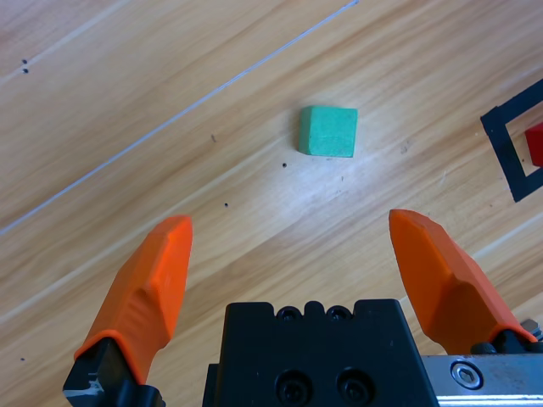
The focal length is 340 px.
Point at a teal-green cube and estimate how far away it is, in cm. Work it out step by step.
Position in the image: (328, 131)
Opposite edges: (324, 156), (329, 106)
Span in the image = √((329 - 324)² + (156 - 106)²) = 50 px
True span ≈ 4.1 cm
Distance = focal length × true span / span in the image = 340 × 4.1 / 50 = 27.9 cm
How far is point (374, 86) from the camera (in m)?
0.31
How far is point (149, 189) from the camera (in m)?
0.31
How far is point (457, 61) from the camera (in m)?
0.31
